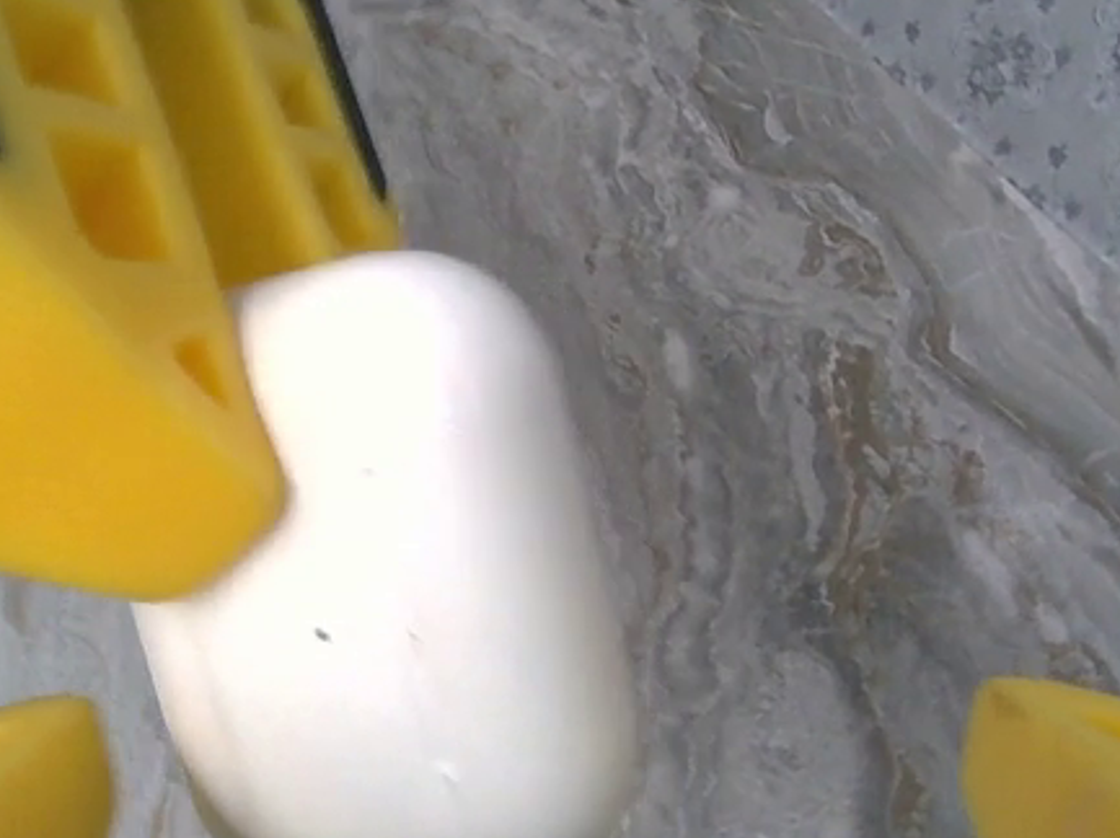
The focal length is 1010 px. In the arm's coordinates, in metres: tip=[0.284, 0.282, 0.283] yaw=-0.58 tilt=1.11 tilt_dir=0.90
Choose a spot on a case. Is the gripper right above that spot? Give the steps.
Case: at (407, 562)
Where the gripper would land: (537, 737)
Offset right in the picture ≈ -0.013 m
Offset up in the picture ≈ 0.007 m
Picture right, in the arm's axes = (cos(yaw), sin(yaw)) = (cos(-0.58), sin(-0.58)) = (0.836, -0.548)
Picture up, in the arm's axes = (-sin(yaw), cos(yaw)) = (0.548, 0.836)
Move = offset right × picture right + offset up × picture up = -0.013 × (0.836, -0.548) + 0.007 × (0.548, 0.836) = (-0.007, 0.013) m
Goal = tip + move = (0.284, 0.282) + (-0.007, 0.013) = (0.277, 0.295) m
Distance to move = √((-0.007)² + 0.013²) = 0.015 m
Lined up (within 0.02 m)? 0.015 < 0.02, so yes
